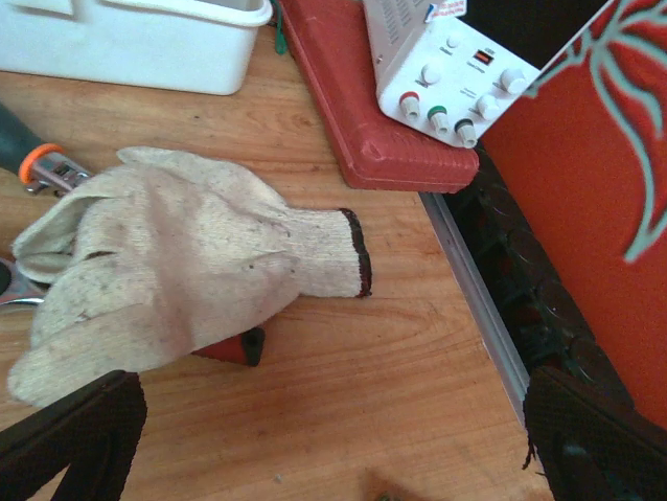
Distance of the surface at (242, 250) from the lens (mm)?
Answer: approx. 234 mm
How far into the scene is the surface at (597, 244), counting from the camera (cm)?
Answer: approx. 30.2 cm
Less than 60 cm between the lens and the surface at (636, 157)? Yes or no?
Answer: yes
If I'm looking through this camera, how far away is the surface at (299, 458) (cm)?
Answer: approx. 19.6 cm
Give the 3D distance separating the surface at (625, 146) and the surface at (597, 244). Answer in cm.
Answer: approx. 7.1 cm
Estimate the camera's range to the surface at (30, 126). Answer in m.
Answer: approx. 0.242 m
